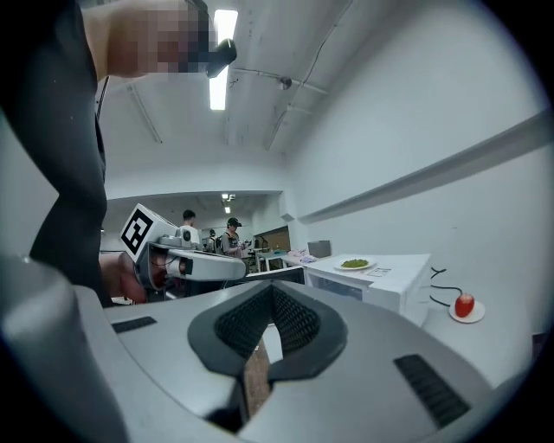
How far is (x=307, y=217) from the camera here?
2.541 m

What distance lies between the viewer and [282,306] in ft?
0.301

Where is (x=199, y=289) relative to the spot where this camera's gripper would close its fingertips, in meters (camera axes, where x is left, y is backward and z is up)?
(0.106, -0.057, -0.052)

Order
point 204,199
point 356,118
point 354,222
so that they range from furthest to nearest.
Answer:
point 204,199 > point 354,222 > point 356,118

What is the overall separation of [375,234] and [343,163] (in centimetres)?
94.0

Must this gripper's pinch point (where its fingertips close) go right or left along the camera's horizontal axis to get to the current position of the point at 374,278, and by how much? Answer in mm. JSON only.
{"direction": "right", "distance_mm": 263}

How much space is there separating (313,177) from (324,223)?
78.7cm

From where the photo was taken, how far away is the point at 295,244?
2.804 metres

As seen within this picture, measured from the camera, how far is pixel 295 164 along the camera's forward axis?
2557mm

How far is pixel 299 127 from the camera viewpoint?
7.242 feet

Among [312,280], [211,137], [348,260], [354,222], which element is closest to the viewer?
[348,260]

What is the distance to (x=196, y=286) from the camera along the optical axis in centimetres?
16.2

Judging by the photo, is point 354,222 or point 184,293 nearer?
point 184,293

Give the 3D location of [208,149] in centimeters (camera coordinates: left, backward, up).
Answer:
(143.8, -241.0, 148.5)

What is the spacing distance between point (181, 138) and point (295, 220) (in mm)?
3118

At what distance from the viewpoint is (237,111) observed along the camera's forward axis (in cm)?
181.0

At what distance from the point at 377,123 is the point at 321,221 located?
5.314 feet

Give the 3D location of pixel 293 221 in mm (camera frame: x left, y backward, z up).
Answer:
(-396, -2836, -67)

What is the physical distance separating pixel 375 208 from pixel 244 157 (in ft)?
8.496

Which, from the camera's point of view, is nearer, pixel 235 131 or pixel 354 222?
pixel 354 222

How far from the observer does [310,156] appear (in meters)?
2.079

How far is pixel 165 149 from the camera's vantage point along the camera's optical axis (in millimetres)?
2103

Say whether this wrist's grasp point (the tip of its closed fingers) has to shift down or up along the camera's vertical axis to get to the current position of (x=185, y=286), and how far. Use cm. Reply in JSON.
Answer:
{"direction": "down", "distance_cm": 4.8}

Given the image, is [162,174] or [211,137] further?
[211,137]

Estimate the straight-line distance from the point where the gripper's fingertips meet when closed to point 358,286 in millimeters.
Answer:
328

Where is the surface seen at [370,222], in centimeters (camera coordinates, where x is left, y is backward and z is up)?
(-110.1, -133.4, -4.6)

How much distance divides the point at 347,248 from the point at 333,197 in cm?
74.2
